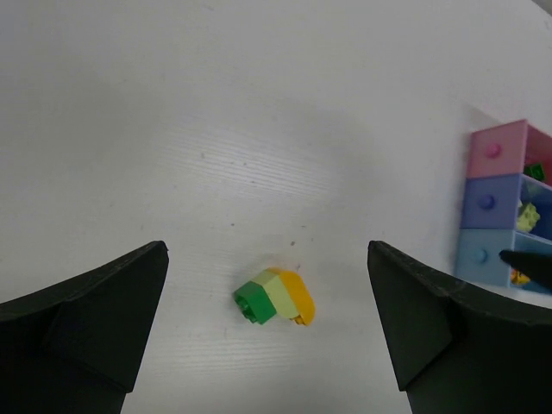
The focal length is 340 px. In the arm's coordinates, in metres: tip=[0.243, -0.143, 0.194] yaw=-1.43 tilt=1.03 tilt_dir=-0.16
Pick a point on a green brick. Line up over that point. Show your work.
Green brick: at (254, 302)
Going straight down, the gripper lands at: (185, 242)
Gap right in the image: about 0.058 m
Gap up in the image: about -0.055 m
Image right, in the arm's axes = (cos(yaw), sin(yaw)) = (cos(-1.43), sin(-1.43)) = (0.140, -0.990)
Image up, in the arm's axes = (-sin(yaw), cos(yaw)) = (0.990, 0.140)
Move = gap right * image right + gap up * image up = 0.058 * (0.140, -0.990) + (-0.055) * (0.990, 0.140) = (-0.046, -0.065) m
Goal = tip + move = (0.243, -0.143) + (-0.046, -0.065) = (0.197, -0.208) m
Distance to move = sqrt((-0.046)^2 + (-0.065)^2) = 0.080 m
Lined up already (within 0.02 m)? 0.080 >= 0.02, so no
